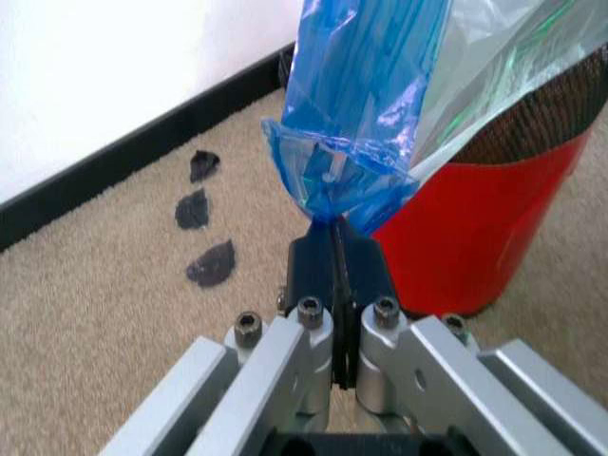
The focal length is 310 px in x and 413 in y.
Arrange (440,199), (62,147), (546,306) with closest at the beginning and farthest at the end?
(440,199) < (546,306) < (62,147)

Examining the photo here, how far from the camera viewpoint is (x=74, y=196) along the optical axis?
0.47 meters

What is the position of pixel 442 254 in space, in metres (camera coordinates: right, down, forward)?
(0.106, 0.014, 0.232)

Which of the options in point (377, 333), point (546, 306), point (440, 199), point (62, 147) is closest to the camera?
point (377, 333)

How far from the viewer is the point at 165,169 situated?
49.5 centimetres

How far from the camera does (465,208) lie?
19.9 centimetres

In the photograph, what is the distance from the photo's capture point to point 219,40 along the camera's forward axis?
0.49 metres

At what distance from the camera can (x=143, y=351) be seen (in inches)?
13.10

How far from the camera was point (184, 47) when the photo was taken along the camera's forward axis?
466mm

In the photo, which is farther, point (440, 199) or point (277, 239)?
point (277, 239)

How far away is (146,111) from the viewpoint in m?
0.48

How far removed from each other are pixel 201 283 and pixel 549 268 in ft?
1.24

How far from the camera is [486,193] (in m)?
0.19

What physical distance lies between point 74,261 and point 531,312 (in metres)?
0.55

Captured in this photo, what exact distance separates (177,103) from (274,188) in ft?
0.67

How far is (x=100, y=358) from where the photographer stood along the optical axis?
13.26 inches

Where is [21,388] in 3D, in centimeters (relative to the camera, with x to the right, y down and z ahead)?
(-30.8, 13.0, 33.3)

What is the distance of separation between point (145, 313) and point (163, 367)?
0.07m

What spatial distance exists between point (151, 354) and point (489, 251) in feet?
1.09

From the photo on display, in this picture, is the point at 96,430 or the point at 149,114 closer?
the point at 96,430

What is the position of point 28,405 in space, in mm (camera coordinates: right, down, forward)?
(-291, 139, 322)

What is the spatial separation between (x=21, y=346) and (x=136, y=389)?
0.571ft

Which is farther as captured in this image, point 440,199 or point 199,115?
point 199,115
